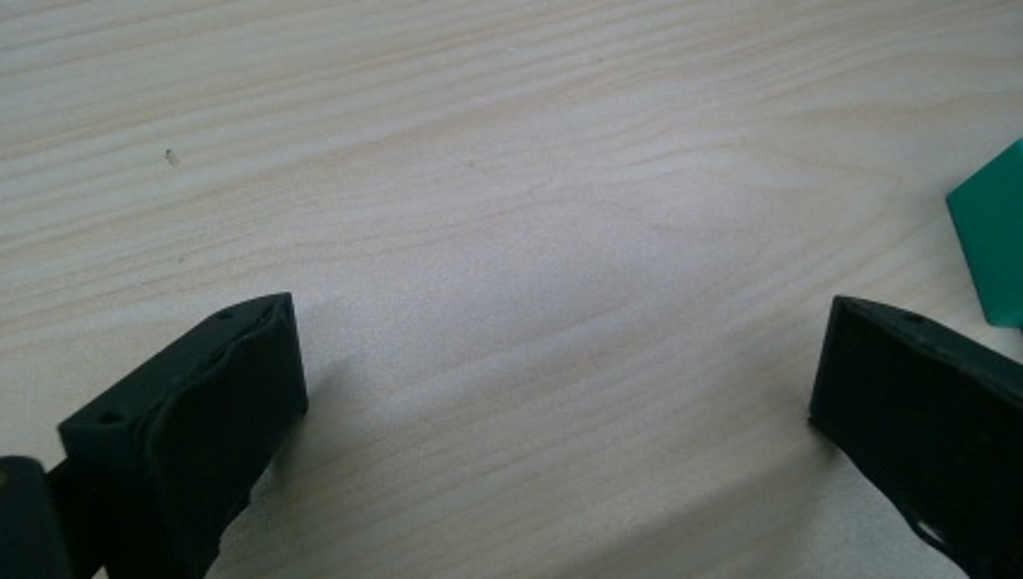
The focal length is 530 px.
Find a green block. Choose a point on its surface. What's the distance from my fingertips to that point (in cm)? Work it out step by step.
Where the fingertips would meet: pixel (555, 324), depth ≈ 11.4 cm
Green block: pixel (985, 199), depth ≈ 10.6 cm
Forward = object depth − fingertip depth = 10.6 − 11.4 = -0.8 cm
Right of the fingertips ≈ 8.7 cm
Down from the fingertips ≈ -2.6 cm
Distance = √(forward² + right² + down²) = √((-0.8)² + 8.7² + (-2.6)²) = 9.1 cm
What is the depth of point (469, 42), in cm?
13.9
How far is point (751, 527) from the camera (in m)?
0.087
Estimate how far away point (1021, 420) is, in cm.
5.5
